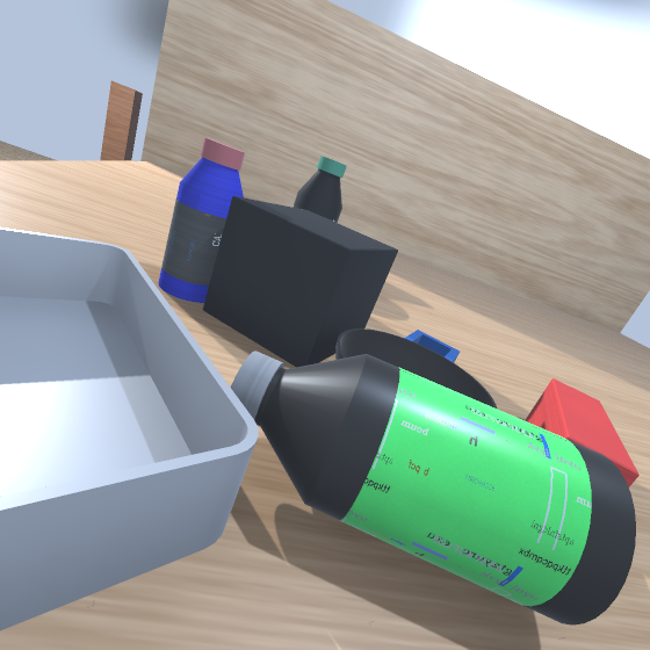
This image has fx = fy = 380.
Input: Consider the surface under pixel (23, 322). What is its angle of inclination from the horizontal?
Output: 0 degrees
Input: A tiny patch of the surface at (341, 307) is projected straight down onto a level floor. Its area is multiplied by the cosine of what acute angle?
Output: 90 degrees
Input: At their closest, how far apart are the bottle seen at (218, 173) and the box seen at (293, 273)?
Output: 9 mm
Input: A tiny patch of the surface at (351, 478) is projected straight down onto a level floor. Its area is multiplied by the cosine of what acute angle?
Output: 84 degrees
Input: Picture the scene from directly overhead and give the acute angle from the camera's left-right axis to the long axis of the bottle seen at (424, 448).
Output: 12 degrees
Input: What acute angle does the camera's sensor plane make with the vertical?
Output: 20 degrees
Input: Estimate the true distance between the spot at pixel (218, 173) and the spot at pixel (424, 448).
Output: 236 mm
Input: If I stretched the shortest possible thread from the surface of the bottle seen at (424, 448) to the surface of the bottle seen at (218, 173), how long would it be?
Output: 144 mm
